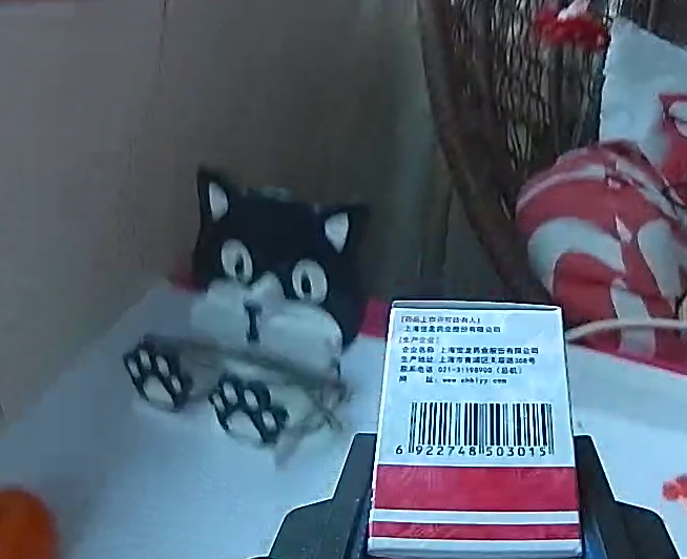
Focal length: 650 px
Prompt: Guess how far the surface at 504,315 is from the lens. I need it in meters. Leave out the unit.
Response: 0.113

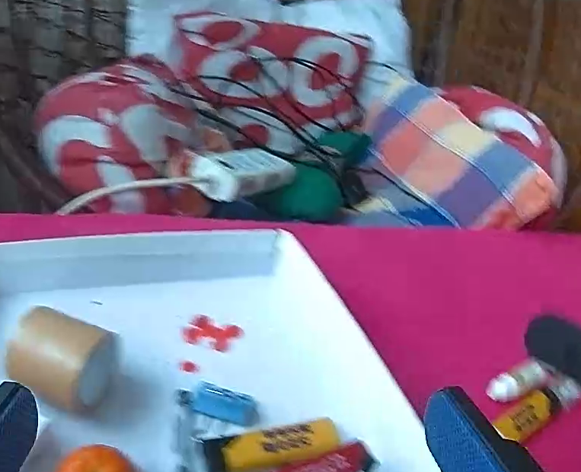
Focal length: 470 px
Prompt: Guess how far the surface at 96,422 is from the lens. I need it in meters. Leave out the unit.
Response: 0.232

